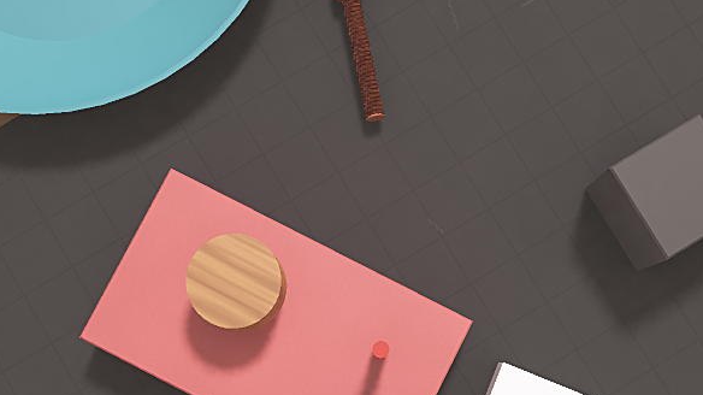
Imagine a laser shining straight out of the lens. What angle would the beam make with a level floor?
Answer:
79°
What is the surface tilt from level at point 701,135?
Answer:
0°
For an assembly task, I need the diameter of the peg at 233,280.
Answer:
25mm
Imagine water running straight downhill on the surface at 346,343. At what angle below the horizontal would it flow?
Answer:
0°
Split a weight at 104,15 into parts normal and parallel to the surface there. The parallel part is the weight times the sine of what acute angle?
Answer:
0°
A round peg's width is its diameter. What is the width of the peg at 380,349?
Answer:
5mm
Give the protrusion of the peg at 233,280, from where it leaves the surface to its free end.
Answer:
17mm
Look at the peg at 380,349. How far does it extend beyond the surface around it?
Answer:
19mm
